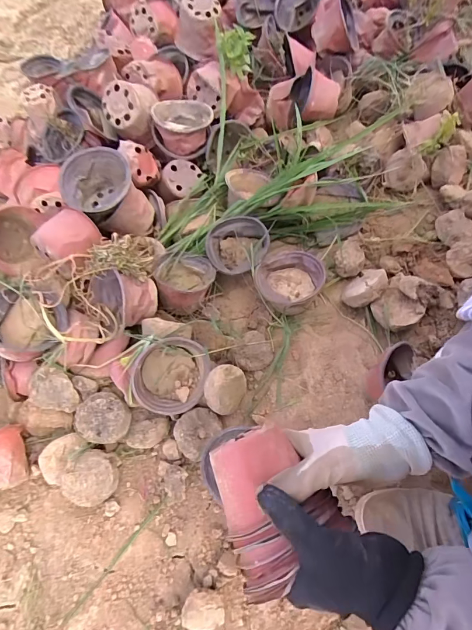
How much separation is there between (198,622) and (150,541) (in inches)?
4.51

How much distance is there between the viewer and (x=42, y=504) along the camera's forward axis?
1.643ft

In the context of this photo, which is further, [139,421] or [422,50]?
[422,50]

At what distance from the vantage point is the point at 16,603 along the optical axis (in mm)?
444

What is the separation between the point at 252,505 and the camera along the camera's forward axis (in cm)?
28.1

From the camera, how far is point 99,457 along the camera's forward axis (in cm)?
47.8

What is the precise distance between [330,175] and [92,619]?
75.8 centimetres

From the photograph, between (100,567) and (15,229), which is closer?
(100,567)

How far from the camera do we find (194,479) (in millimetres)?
482

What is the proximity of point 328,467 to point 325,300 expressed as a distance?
0.365 metres

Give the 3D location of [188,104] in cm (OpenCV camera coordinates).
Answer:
(-8.4, -38.3, 68.9)

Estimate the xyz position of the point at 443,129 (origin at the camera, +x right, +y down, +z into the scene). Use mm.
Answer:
(375, -330, 632)

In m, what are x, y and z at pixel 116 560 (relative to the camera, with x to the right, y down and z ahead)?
(-0.158, 0.329, 0.452)

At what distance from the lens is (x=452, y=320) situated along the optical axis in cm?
54.5

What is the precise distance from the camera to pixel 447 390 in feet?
0.880

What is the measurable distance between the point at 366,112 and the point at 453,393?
730 mm

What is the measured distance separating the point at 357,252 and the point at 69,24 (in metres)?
1.184

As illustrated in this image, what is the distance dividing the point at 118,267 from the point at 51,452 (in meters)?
0.282

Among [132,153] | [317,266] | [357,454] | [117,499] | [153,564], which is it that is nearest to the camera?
[357,454]

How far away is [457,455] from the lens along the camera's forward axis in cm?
26.4

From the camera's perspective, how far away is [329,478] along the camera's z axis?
0.274 meters

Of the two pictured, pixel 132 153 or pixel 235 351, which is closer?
pixel 235 351

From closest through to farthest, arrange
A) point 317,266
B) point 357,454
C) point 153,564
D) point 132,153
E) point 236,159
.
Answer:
point 357,454, point 153,564, point 317,266, point 132,153, point 236,159
